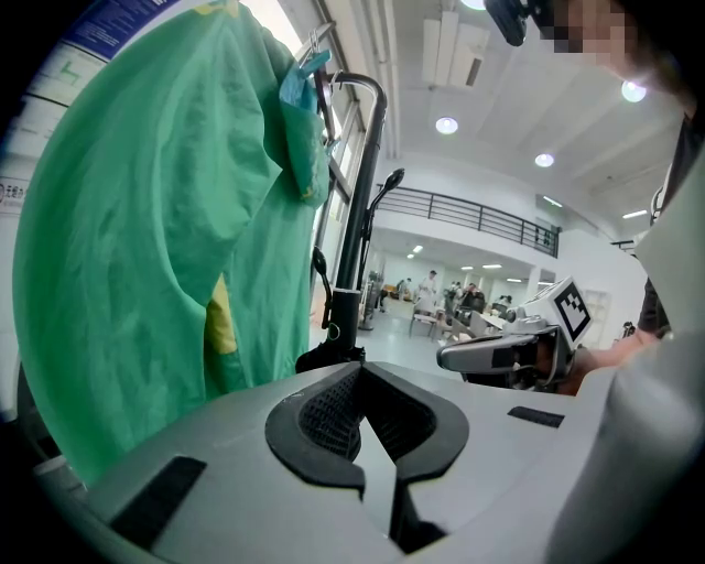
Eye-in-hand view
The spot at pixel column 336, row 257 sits 3.66 metres from the camera.
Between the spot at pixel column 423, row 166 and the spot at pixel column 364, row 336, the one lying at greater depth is the spot at pixel column 423, row 166.
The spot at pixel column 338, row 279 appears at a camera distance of 0.22 metres.
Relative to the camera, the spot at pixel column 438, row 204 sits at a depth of 4.09 metres.
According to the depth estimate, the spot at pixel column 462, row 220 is 3.98 metres from the camera.
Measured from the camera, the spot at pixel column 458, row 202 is 3.93 metres away.
